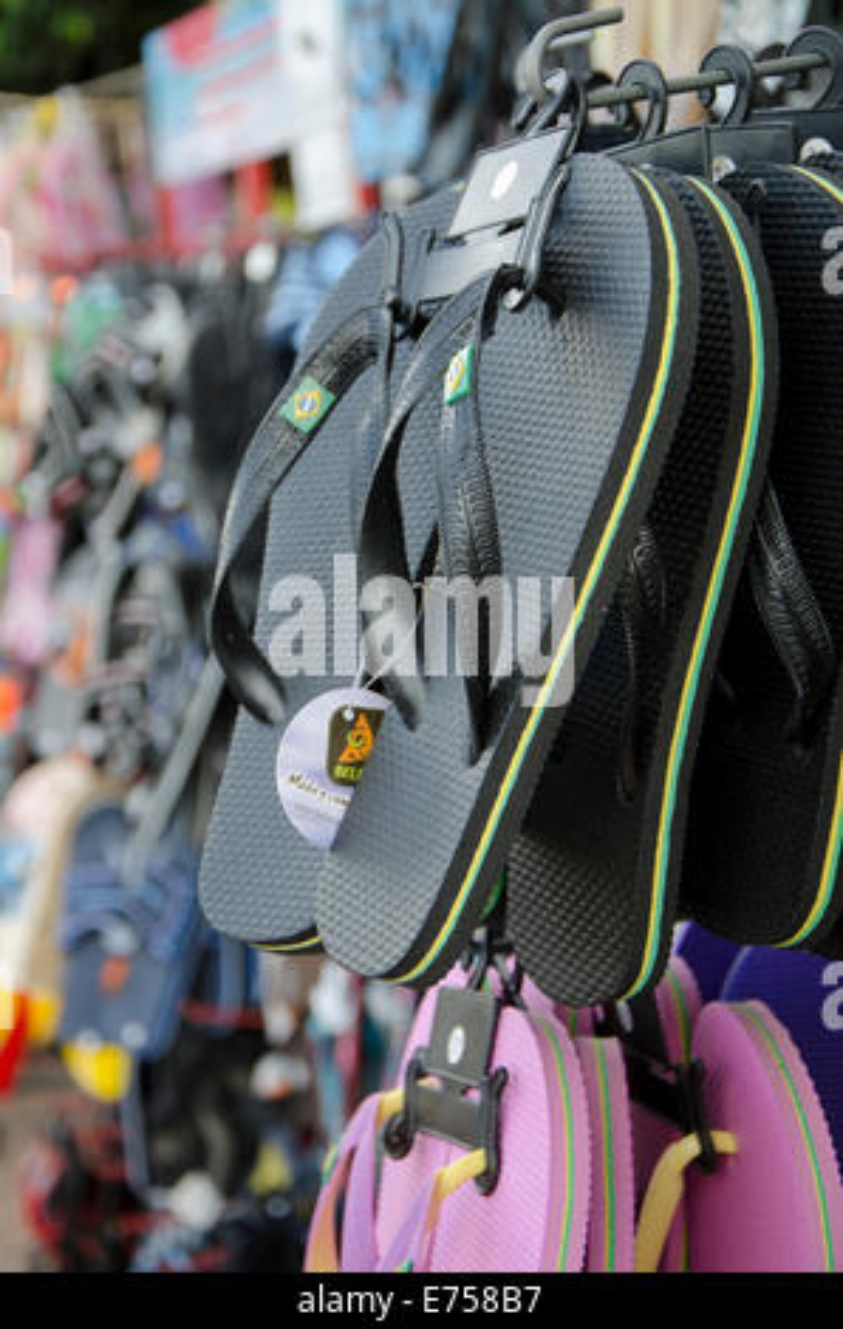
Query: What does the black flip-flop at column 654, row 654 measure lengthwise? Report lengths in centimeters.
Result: ~25.0 cm
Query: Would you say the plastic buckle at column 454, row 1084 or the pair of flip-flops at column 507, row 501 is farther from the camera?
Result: The plastic buckle
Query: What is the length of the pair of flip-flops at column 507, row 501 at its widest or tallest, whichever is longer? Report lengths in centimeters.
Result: ~26.1 cm
